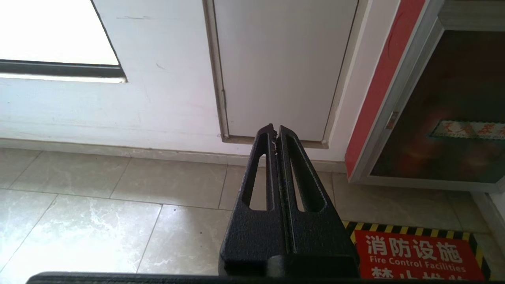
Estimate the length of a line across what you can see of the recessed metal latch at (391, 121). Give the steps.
Physical size ≈ 7.4 cm
Opposite edges: (388, 129), (395, 111)
Size in pixels = √((395 - 388)² + (129 - 111)²) = 19 px
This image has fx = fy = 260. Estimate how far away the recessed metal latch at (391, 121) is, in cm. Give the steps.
Distance from the camera = focal length · physical size / size in pixels = 260 · 7.4 / 19 = 101.3 cm
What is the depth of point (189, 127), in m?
1.332
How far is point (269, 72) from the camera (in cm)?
109.0
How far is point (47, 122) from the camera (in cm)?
142.8
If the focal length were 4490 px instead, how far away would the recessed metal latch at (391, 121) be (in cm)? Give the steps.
Distance from the camera = focal length · physical size / size in pixels = 4490 · 7.4 / 19 = 1748.7 cm
